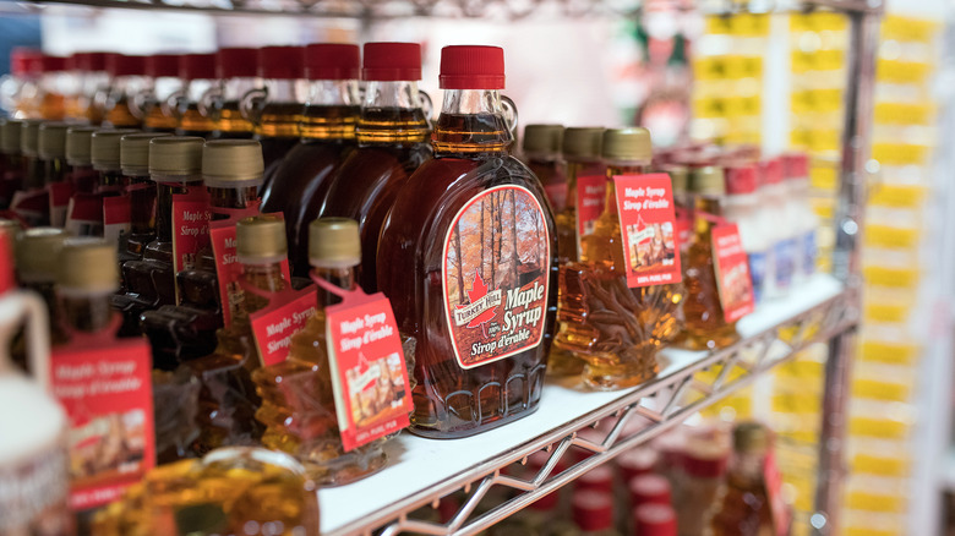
[request] what depth is the glass syrup bottle @ <496, 274> at
Round it.
[reply] Roughly 65 centimetres.
[request] Camera-to-amber syrup liquid @ <425, 294> range? Round it.
[reply] Roughly 63 centimetres.
[request] I'd like the real length of the paper price tag @ <105, 416>, please. Round it.
[reply] Roughly 7 centimetres.
[request] Determine the length of the red hang tag @ <366, 367>. Round it.
[reply] Roughly 7 centimetres.
[request] How far into the scene is the paper price tag @ <105, 416>, counting from the camera? Round it.
[reply] Roughly 51 centimetres.
[request] Judging true size rather than image size, which is larger, the amber syrup liquid @ <425, 294> or the glass syrup bottle @ <496, 274>?
[reply] The glass syrup bottle.
[request] Check whether the width of the paper price tag @ <105, 416> is under 6.5 centimetres.
[reply] Yes.
[request] From end to end, how long is the red bottle cap @ <471, 67>? Round it.
[reply] Roughly 3 centimetres.
